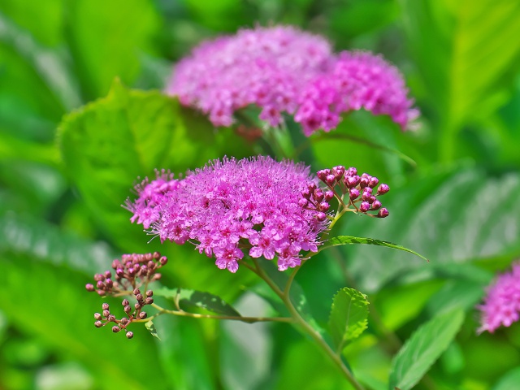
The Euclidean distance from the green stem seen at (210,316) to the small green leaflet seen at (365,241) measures 4.6 centimeters.
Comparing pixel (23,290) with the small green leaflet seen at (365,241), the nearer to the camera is the small green leaflet seen at (365,241).
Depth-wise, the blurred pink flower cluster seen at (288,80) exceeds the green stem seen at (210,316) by 5.9 centimeters.
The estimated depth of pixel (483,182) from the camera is 38.2 centimeters.
